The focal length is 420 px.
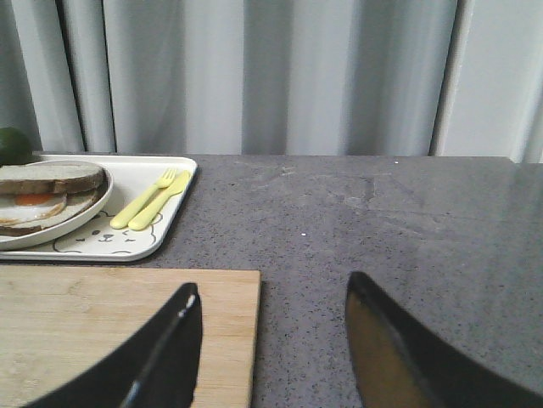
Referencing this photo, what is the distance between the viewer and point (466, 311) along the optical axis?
38.7cm

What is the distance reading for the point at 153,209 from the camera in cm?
53.3

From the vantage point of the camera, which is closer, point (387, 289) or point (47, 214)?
point (387, 289)

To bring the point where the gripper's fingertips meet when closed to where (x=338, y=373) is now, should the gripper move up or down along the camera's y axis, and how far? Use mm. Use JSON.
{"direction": "down", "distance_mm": 107}

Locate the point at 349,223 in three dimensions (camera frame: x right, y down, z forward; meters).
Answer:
(0.100, 0.037, 0.520)

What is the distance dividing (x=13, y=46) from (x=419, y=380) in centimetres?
80.3

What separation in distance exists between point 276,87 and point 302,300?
1.325 feet

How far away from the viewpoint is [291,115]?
71.2cm

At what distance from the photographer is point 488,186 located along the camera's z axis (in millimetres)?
609

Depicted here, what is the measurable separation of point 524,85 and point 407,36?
196 mm

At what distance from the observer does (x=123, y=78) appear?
67.7 cm

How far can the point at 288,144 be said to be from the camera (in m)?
0.738

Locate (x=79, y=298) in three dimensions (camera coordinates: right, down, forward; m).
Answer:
(-0.170, 0.093, 0.377)

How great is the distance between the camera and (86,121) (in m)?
0.718

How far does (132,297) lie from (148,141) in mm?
428

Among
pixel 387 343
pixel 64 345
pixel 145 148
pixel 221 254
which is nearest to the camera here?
pixel 387 343

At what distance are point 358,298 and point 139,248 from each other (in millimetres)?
406

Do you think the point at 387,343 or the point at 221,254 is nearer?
the point at 387,343

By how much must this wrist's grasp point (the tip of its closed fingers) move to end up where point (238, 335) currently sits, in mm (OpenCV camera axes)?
(-27, 82, 223)

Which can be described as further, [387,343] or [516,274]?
[516,274]

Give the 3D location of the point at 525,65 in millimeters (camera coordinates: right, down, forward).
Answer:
(386, -194, 634)

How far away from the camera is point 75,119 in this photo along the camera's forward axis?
0.716 m

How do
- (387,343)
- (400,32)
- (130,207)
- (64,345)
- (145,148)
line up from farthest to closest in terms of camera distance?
(145,148)
(400,32)
(130,207)
(64,345)
(387,343)

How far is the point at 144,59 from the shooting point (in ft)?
2.219

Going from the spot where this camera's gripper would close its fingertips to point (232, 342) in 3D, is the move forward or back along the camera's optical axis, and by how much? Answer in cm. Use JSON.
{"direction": "forward", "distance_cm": 21.7}

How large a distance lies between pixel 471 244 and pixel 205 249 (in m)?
0.303

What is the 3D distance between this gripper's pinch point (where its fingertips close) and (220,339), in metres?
0.236
